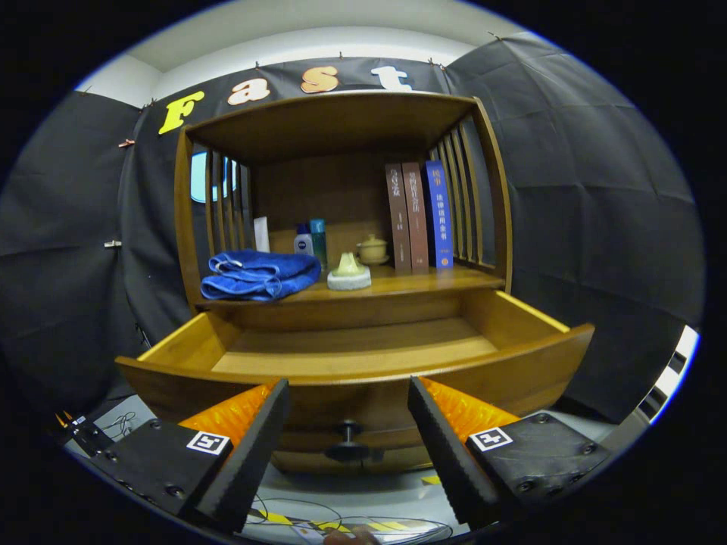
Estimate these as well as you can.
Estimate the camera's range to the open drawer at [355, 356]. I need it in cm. 38.7 cm.
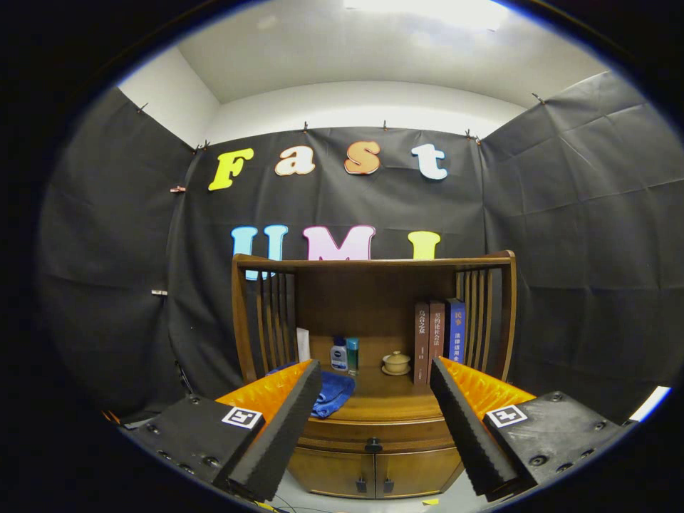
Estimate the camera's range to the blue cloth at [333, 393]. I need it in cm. 43.0 cm.
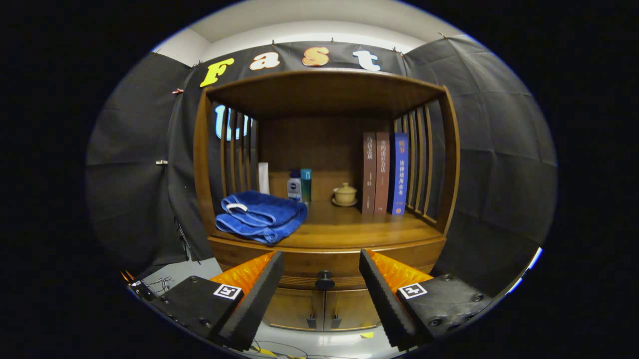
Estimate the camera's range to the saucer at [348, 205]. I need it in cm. 52.9 cm.
